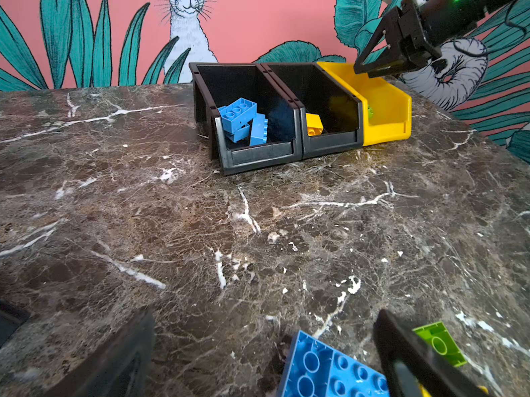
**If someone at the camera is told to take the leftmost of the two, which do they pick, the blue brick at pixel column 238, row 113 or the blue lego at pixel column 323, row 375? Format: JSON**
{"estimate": "the blue brick"}

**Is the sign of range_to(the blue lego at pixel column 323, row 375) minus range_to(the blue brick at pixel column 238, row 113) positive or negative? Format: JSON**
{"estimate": "negative"}

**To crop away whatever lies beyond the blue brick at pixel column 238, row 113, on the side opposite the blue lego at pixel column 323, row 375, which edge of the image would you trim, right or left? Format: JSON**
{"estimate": "left"}

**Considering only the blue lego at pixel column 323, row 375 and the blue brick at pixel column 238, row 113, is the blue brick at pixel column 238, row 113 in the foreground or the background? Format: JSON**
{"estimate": "the background"}

